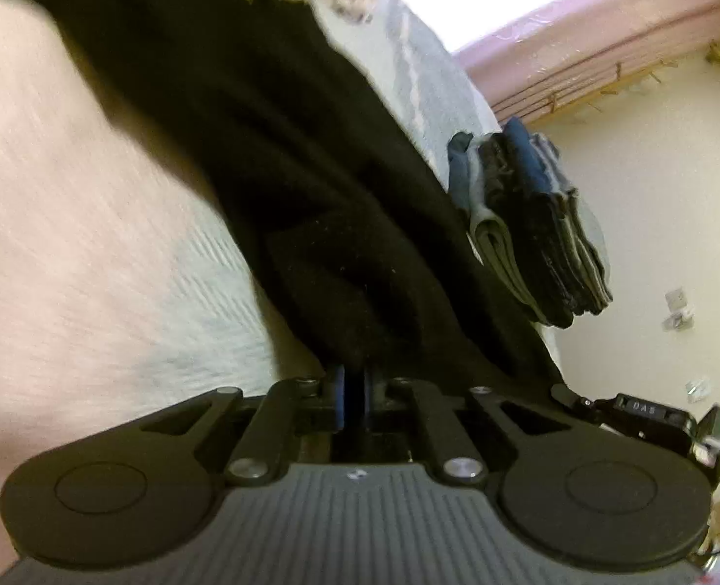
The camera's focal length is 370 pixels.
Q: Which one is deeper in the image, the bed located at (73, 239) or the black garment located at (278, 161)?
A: The farther one is the black garment.
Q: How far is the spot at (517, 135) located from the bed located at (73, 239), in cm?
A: About 56.0 cm, straight-line.
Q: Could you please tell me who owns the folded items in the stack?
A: I'm sorry, but I can't tell who owns them from the photo.
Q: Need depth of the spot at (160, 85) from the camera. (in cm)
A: Depth: 15.4 cm.
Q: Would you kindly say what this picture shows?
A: It shows a gripper pinching a piece of black cloth on a pale, bed-like surface, with a pile of folded fabric in the background.
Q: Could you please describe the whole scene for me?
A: A dark gripper at the bottom of the view is closed on a black piece of fabric that stretches across a pale, soft surface that looks like a bed. Behind it is a stack of folded fabric items in blue, grey, black and olive tones. A plain light-coloured wall with small white fittings is on the right, and a pinkish band of fabric hangs near the top beside a bright area.
